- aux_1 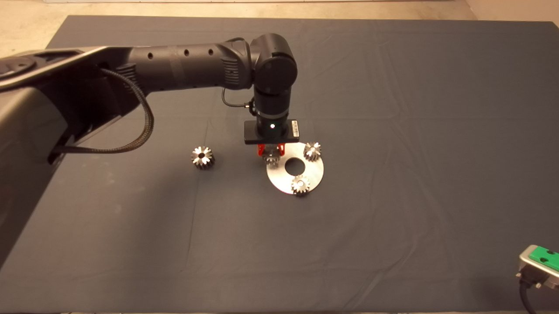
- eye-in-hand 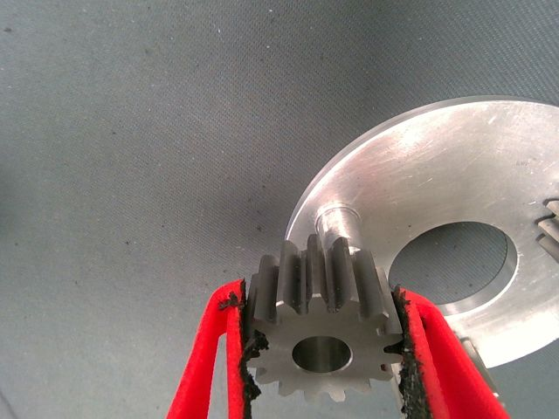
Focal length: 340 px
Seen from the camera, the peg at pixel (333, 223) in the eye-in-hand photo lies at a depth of 0.12 m.
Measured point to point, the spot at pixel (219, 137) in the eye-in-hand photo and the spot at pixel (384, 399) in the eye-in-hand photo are 0.18 m apart.
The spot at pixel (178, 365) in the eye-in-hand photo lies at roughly 0.19 m from the camera.
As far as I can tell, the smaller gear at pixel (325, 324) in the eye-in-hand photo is 0.08 m from the camera.
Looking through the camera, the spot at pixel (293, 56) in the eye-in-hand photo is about 0.11 m away.
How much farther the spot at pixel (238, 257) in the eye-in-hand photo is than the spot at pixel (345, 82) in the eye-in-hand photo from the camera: 0.04 m.
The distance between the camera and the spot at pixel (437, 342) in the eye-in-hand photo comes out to 0.08 m.
